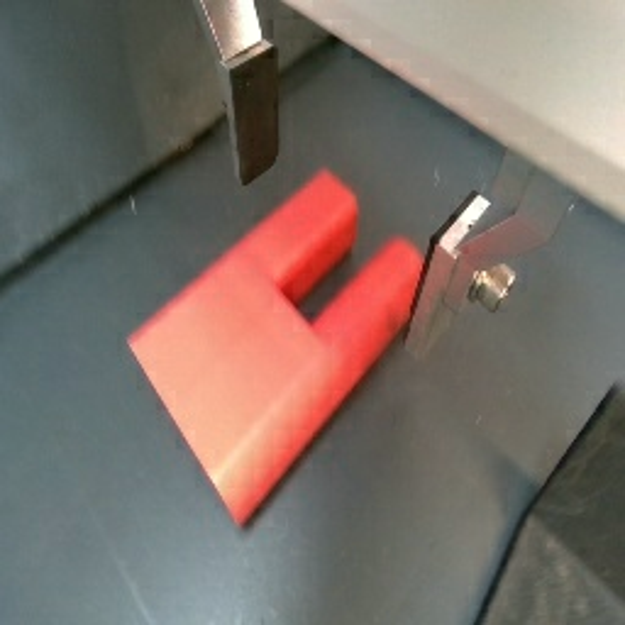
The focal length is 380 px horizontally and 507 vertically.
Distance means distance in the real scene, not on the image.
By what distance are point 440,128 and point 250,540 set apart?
199mm

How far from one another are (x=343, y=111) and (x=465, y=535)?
0.19m

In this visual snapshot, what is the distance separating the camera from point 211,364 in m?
0.13

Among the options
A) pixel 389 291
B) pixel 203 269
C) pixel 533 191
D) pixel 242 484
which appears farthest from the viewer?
pixel 203 269

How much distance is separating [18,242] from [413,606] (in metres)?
0.20

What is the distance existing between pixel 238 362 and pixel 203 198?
9.7 centimetres

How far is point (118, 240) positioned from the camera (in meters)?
0.19

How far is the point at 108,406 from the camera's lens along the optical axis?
0.495 feet

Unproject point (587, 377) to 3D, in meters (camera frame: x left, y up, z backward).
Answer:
(-0.115, -0.019, -0.155)

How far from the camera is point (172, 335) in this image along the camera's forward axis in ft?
0.45

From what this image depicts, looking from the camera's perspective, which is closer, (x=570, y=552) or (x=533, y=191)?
(x=533, y=191)

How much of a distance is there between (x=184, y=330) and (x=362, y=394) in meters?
0.07

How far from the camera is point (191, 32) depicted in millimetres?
209

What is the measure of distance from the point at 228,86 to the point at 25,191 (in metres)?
0.11

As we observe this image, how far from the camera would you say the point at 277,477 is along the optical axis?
0.415ft

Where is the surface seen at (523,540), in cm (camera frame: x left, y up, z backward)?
(-7.0, -5.5, -12.2)

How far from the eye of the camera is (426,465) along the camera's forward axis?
14.0cm

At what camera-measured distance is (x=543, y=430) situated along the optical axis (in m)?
0.14

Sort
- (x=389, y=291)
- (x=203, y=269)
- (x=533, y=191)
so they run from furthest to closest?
(x=203, y=269)
(x=389, y=291)
(x=533, y=191)

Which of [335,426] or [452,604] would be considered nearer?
[452,604]

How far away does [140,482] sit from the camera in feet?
0.45

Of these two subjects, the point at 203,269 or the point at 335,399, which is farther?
the point at 203,269

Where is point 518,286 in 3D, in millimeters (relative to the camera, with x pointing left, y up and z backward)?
(-99, 10, -176)
